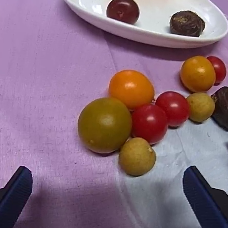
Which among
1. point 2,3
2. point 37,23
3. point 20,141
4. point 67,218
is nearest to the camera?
point 67,218

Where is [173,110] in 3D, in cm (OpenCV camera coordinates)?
(4.8, -0.3, 16.3)

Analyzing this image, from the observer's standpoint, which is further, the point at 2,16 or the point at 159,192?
the point at 2,16

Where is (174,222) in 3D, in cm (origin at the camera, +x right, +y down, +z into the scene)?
(4.4, 7.7, 12.8)

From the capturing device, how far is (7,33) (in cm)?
21.4

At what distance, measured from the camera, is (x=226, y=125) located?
0.18m

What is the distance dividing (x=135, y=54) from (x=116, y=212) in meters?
0.16

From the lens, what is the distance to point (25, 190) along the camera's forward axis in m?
0.10

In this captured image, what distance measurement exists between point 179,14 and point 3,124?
0.765 feet

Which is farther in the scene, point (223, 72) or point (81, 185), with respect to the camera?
point (223, 72)

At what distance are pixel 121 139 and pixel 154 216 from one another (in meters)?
0.06

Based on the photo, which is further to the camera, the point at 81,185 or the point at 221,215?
the point at 81,185

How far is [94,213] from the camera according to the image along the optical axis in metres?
0.13

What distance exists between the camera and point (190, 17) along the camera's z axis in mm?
224

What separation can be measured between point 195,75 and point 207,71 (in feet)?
0.05

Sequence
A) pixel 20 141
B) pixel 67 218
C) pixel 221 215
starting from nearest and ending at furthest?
pixel 221 215 → pixel 67 218 → pixel 20 141

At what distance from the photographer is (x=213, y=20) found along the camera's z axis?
28.3cm

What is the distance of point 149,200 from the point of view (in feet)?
0.45

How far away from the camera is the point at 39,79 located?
7.17 inches

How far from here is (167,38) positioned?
0.19 m

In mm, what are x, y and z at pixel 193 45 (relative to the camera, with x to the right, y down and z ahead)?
(90, -77, 213)

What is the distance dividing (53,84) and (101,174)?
0.09m

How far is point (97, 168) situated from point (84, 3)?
234mm
